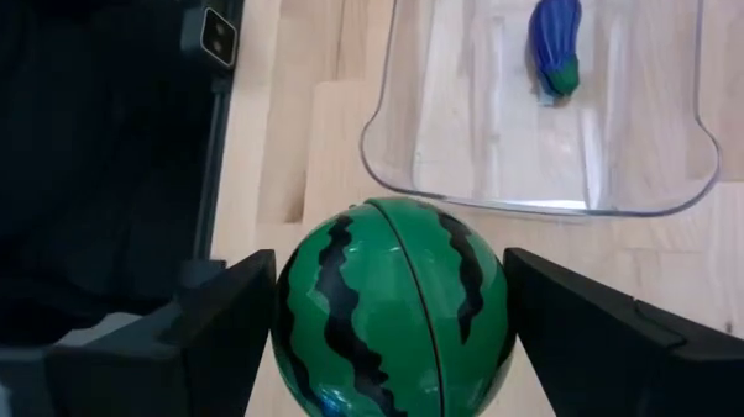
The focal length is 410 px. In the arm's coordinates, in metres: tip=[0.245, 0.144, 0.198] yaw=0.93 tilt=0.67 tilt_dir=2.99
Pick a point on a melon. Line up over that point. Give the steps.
Melon: at (394, 306)
Where the gripper would land: (384, 263)
Offset right in the picture ~ 0.010 m
Offset up in the picture ~ -0.010 m
Picture right, in the arm's axes = (cos(yaw), sin(yaw)) = (cos(0.93), sin(0.93)) = (0.598, 0.802)
Picture up, in the arm's axes = (-sin(yaw), cos(yaw)) = (-0.802, 0.598)
Move = offset right * picture right + offset up * picture up = 0.010 * (0.598, 0.802) + (-0.010) * (-0.802, 0.598) = (0.014, 0.002) m
Goal = tip + move = (0.245, 0.144) + (0.014, 0.002) = (0.259, 0.146) m
Length of the move = sqrt(0.014**2 + 0.002**2) = 0.014 m
Lined up before moving (within 0.02 m)? 0.014 < 0.02, so yes
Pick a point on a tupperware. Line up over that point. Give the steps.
Tupperware: at (534, 110)
Where the gripper would land: (384, 263)
Offset right in the picture ~ 0.059 m
Offset up in the picture ~ 0.109 m
Picture right, in the arm's axes = (cos(yaw), sin(yaw)) = (cos(0.93), sin(0.93)) = (0.598, 0.802)
Picture up, in the arm's axes = (-sin(yaw), cos(yaw)) = (-0.802, 0.598)
Move = offset right * picture right + offset up * picture up = 0.059 * (0.598, 0.802) + 0.109 * (-0.802, 0.598) = (-0.052, 0.113) m
Goal = tip + move = (0.245, 0.144) + (-0.052, 0.113) = (0.193, 0.257) m
Length of the move = sqrt((-0.052)**2 + 0.113**2) = 0.124 m
Lined up before moving (within 0.02 m)? 0.124 >= 0.02, so no
